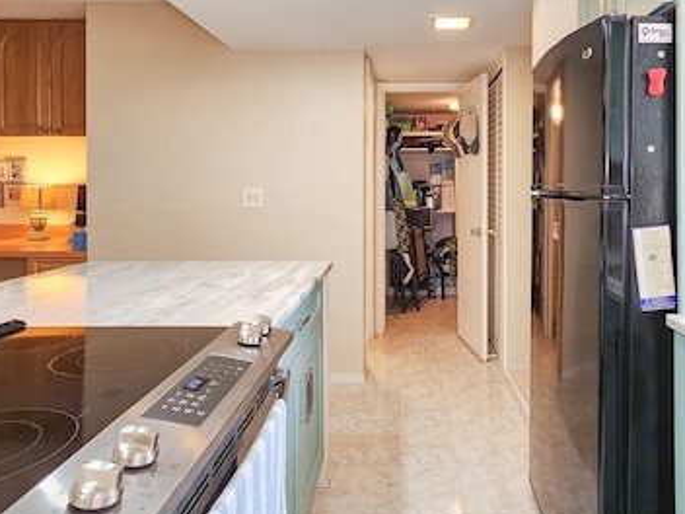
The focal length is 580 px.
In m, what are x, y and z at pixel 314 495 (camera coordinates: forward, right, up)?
(2.35, -0.09, -0.94)

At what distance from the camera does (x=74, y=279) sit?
225 centimetres

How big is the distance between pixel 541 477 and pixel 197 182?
2686 mm

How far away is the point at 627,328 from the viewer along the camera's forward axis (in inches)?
58.4

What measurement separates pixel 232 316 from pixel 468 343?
3.28m

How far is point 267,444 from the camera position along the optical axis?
1.11 meters

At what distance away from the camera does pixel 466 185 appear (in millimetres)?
4566

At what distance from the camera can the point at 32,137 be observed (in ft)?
13.6

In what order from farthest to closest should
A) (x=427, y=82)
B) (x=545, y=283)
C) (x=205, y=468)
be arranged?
(x=427, y=82)
(x=545, y=283)
(x=205, y=468)

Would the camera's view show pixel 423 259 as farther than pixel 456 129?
Yes

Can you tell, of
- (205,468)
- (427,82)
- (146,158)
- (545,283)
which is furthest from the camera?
(427,82)

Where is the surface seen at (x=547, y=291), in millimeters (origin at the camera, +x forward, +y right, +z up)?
(1911, 709, -117)

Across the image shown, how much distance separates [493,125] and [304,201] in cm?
148

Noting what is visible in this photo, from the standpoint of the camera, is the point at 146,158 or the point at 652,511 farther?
the point at 146,158

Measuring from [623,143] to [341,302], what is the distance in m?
2.49

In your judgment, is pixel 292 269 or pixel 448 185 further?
pixel 448 185

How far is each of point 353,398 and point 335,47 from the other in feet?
7.07

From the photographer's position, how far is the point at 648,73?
4.72ft

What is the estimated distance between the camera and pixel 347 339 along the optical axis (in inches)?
149

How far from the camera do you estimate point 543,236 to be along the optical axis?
1951mm

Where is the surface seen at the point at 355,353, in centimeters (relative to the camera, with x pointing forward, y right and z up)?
(380, 11, -62)

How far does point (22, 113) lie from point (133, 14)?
3.27 ft

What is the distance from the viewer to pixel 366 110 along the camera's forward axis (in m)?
3.90
